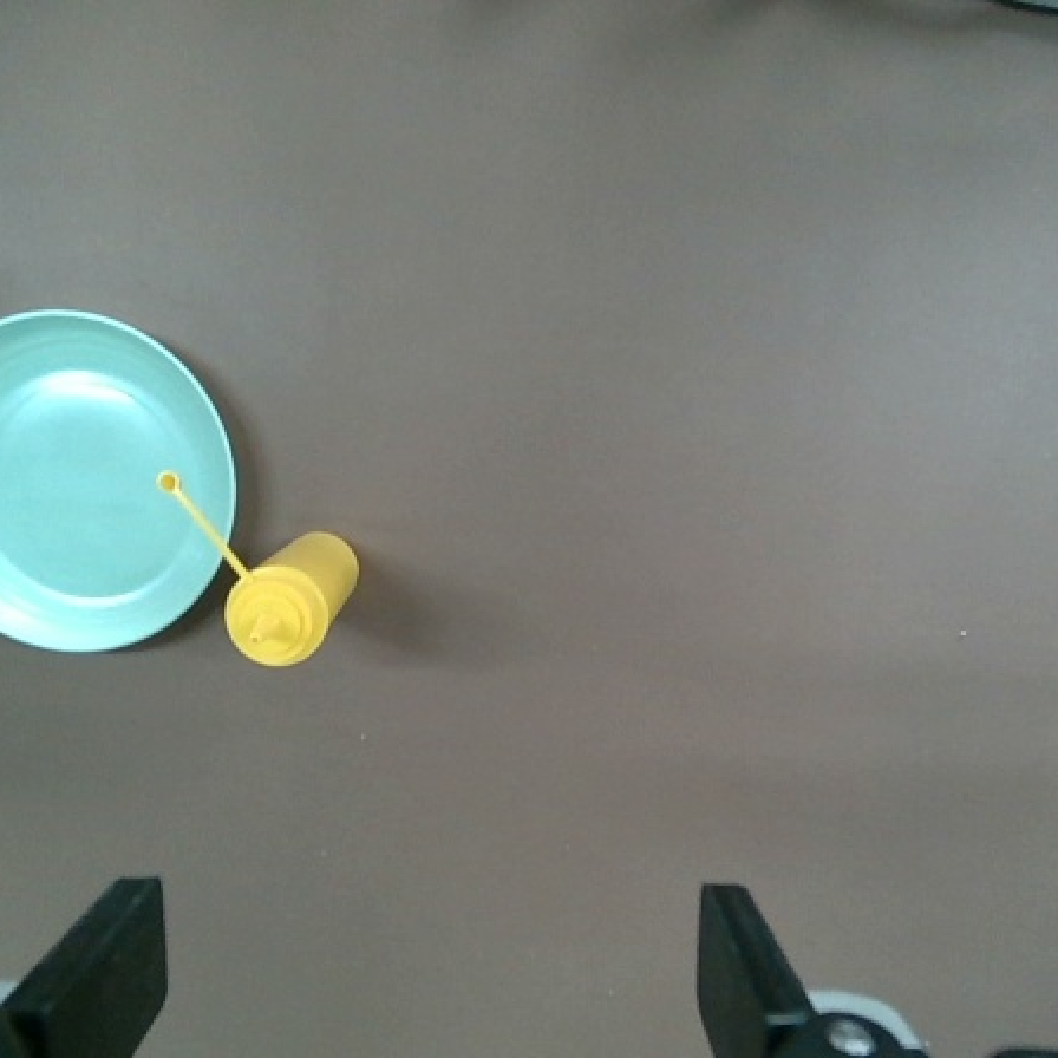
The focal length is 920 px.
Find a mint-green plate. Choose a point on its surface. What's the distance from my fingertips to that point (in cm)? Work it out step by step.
Where the fingertips would meet: at (439, 903), depth: about 16.4 cm
Mint-green plate: at (46, 426), depth: about 54.4 cm
Ahead = object depth - fingertip depth = 54.4 - 16.4 = 38.0 cm
Right of the fingertips: about -26.1 cm
Down from the fingertips: about -14.6 cm
Straight-line distance = sqrt(ahead^2 + right^2 + down^2) = sqrt(38.0^2 + (-26.1)^2 + (-14.6)^2) = 48.4 cm
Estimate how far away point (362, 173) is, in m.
0.527
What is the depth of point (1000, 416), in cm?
54.5
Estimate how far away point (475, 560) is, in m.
0.560
